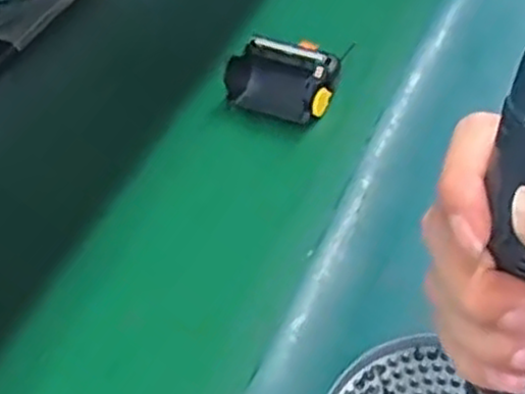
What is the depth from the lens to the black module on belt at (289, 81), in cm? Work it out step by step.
Edge pixels: (226, 66), (334, 93)
Real size across the view ≈ 7.9 cm
Size in the image = sqrt((334 - 226)^2 + (93 - 66)^2) = 111 px
Focal length ≈ 760 px
Depth = focal length * real size / size in the image = 760 * 7.9 / 111 = 54.1 cm
